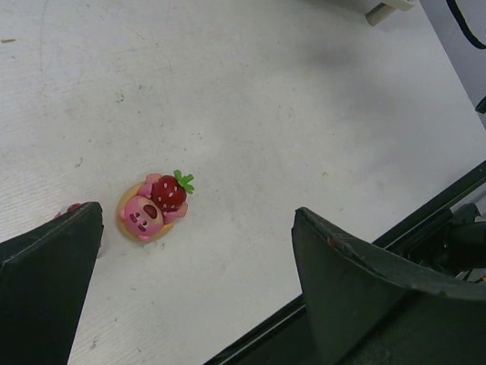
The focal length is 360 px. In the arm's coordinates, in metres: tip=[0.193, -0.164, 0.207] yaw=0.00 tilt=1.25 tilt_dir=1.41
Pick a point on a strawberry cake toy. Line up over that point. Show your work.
Strawberry cake toy: at (149, 208)
Going straight down, the gripper lands at: (107, 253)
Error right in the image ≈ 0.025 m
Error up in the image ≈ 0.036 m
Image right, in the arm's axes = (cos(yaw), sin(yaw)) = (cos(0.00), sin(0.00)) = (1.000, 0.000)
Image up, in the arm's axes = (-sin(yaw), cos(yaw)) = (0.000, 1.000)
Move = error right * image right + error up * image up = 0.025 * (1.000, 0.000) + 0.036 * (0.000, 1.000) = (0.025, 0.036) m
Goal = tip + move = (0.193, -0.164) + (0.025, 0.036) = (0.218, -0.128) m
Length of the move = sqrt(0.025^2 + 0.036^2) = 0.044 m
Lined up already (within 0.02 m)? 0.044 >= 0.02, so no
